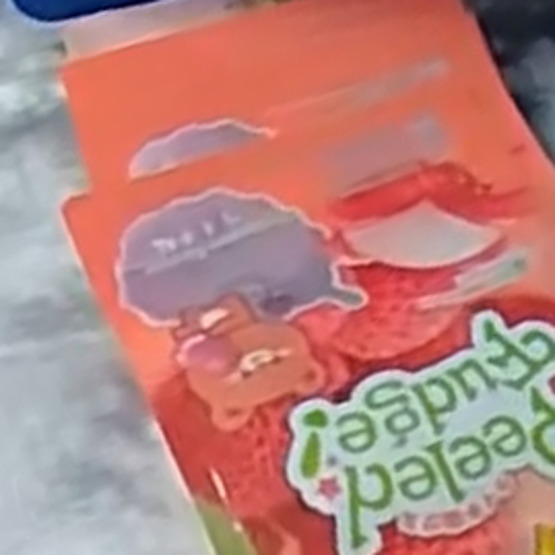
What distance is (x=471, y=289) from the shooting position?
0.47 meters

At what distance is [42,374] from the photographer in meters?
0.51

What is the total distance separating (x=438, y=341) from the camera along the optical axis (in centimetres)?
45.7

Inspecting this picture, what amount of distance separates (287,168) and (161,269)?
0.202 ft

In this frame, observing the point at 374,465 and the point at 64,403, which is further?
the point at 64,403

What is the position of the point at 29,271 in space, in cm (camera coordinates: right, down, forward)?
(-9.0, -0.2, 54.1)

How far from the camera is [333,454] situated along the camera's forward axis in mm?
433

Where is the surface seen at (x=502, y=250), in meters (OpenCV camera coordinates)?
(0.075, -0.009, 0.484)

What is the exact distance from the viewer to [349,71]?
548mm

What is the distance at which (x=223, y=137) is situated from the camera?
1.743 feet

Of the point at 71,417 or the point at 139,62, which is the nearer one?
the point at 71,417

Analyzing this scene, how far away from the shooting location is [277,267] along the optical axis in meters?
0.49

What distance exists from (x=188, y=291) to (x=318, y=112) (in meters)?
0.10

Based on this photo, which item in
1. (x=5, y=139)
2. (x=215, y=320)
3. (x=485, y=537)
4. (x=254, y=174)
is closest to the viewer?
(x=485, y=537)

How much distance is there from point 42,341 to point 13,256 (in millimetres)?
43

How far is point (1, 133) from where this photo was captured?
59.9 centimetres

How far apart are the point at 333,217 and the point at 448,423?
101 millimetres

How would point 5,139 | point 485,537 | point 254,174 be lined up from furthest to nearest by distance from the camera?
point 5,139 → point 254,174 → point 485,537

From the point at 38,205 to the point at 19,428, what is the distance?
10.9 cm

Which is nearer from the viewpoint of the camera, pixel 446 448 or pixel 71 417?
pixel 446 448

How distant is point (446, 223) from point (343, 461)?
0.338ft

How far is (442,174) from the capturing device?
52.0 centimetres

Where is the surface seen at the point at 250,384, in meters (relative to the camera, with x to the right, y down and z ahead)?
(-0.008, 0.033, 0.452)
